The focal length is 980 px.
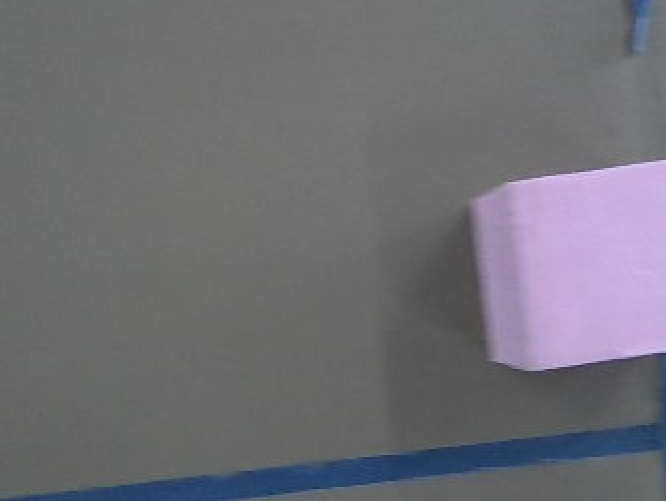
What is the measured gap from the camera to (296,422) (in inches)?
14.37

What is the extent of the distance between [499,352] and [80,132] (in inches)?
6.88

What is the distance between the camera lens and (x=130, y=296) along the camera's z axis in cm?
37.0

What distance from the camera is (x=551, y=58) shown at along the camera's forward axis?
370 millimetres

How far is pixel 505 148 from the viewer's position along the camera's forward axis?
1.207ft

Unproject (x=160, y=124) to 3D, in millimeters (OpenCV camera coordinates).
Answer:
(-64, -47, 374)

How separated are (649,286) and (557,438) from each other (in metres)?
0.093

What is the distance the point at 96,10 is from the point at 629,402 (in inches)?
9.82

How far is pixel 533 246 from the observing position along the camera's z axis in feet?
0.965

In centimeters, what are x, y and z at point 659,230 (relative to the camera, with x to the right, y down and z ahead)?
(10.0, -0.6, 29.2)

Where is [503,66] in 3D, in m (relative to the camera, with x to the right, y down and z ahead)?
(0.066, -0.071, 0.370)

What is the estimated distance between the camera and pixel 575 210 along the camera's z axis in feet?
0.965

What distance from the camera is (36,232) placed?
373 millimetres

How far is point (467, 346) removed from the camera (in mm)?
364

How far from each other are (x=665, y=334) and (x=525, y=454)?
0.303 feet

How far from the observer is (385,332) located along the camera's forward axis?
36.5cm

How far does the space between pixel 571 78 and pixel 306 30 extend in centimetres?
10.4

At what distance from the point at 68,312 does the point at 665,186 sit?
21.7cm
